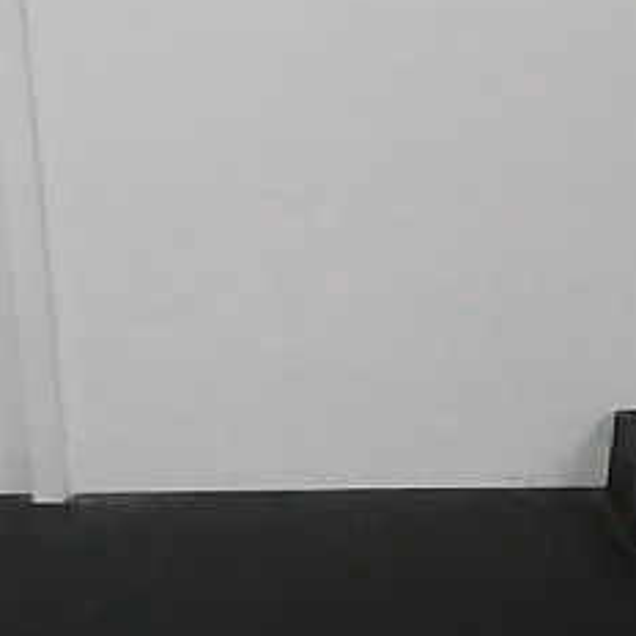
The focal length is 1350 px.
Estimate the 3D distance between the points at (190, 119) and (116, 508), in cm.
30.0
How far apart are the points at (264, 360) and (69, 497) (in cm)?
18.8
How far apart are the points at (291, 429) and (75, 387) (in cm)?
16.7
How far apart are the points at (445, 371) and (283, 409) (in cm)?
12.6
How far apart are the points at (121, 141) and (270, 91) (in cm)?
10.9
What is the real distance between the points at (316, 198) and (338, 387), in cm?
14.9
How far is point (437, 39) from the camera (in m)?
0.91
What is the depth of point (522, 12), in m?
0.90
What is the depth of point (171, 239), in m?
0.97
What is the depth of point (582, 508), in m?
1.03
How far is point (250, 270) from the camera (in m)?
0.98
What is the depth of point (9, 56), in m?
0.90
